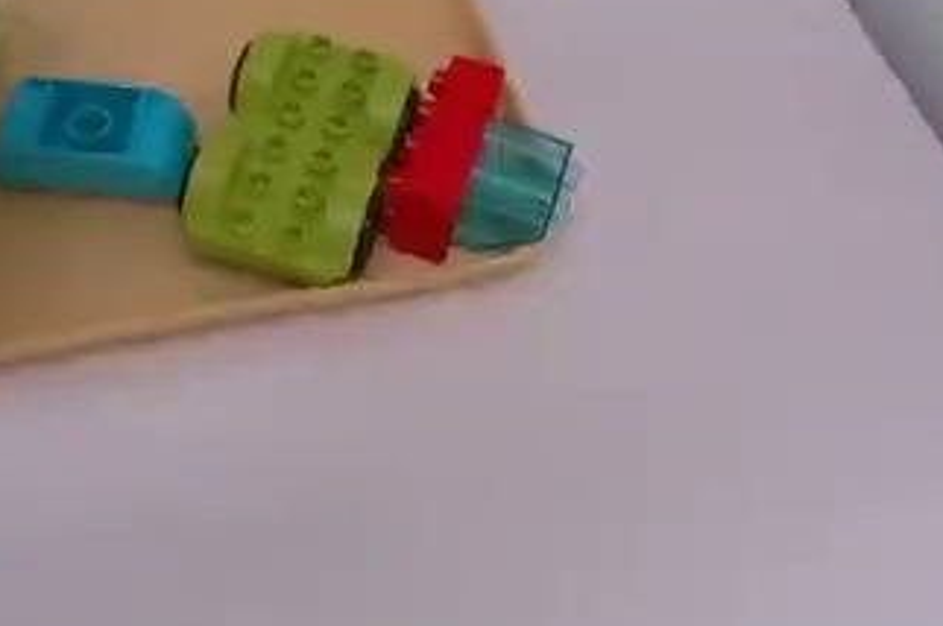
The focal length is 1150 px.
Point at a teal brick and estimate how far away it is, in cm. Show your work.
Position in the image: (92, 138)
Edges: (1, 128), (193, 148)
Size in the image = √((193 - 1)² + (148 - 128)²) = 193 px
True size ≈ 6.1 cm
Depth = focal length × true size / size in the image = 1150 × 6.1 / 193 = 36.3 cm
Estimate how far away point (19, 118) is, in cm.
36.9
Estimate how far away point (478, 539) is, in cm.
33.6
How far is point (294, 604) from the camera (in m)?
0.318
